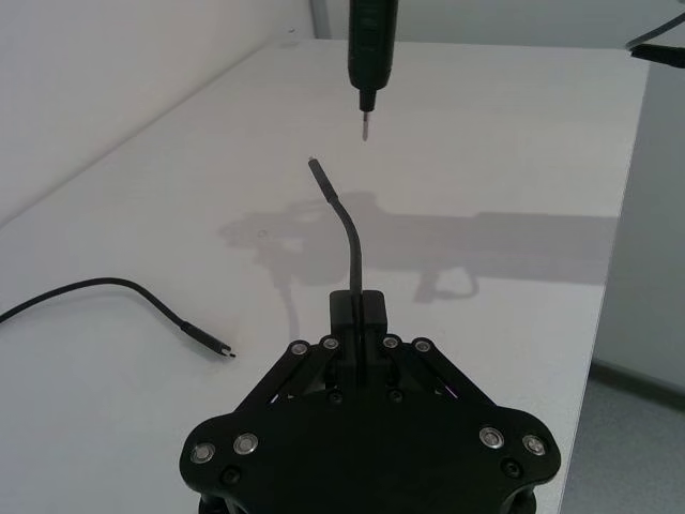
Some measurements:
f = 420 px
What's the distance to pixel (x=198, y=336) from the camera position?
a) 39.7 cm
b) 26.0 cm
b
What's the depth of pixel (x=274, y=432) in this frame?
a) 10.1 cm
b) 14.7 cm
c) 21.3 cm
a
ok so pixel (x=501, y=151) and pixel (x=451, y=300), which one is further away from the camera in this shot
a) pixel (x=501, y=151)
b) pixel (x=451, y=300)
a
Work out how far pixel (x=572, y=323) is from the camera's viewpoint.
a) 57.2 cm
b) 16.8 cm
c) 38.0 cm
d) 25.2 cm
d
